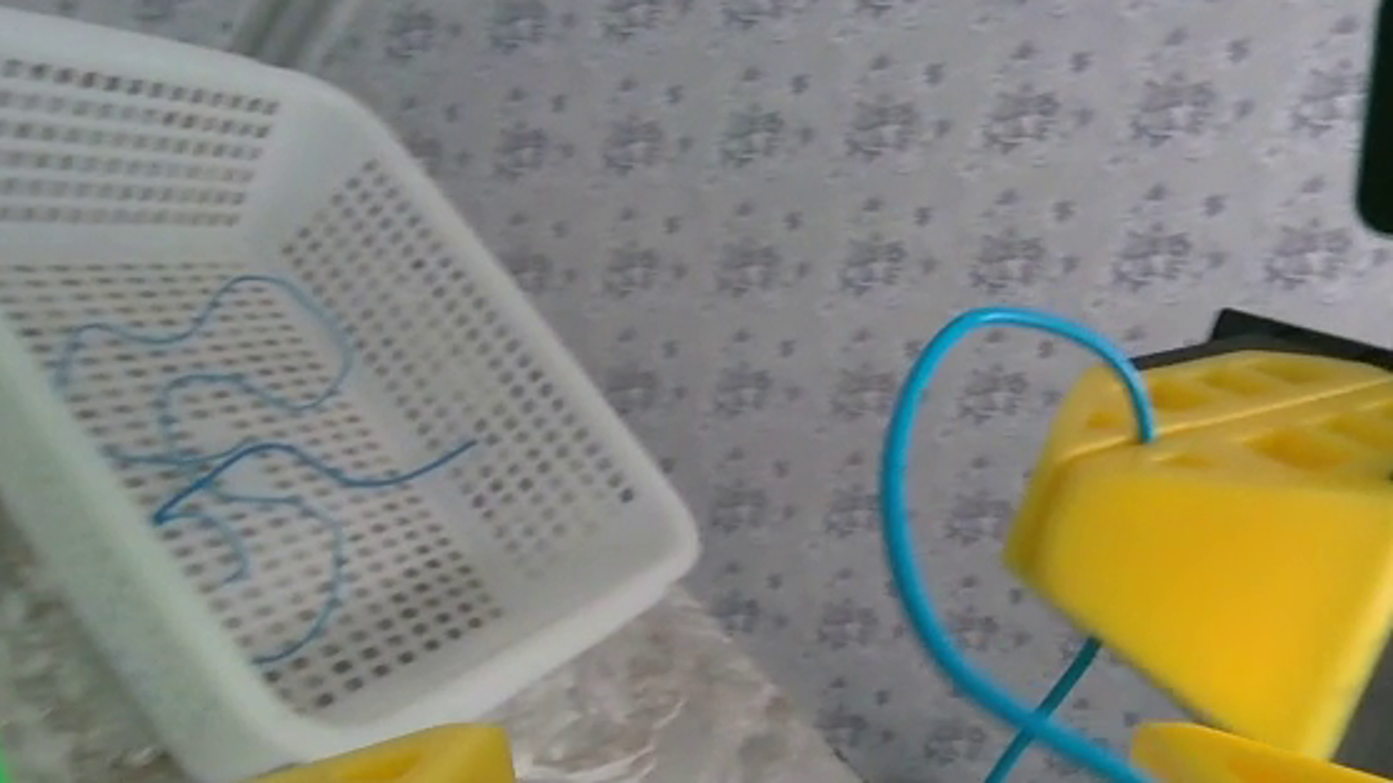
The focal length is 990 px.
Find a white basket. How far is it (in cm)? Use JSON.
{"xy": [531, 559], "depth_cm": 53.1}
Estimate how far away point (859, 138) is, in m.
0.625
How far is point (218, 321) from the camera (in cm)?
50.9
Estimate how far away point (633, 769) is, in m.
0.520
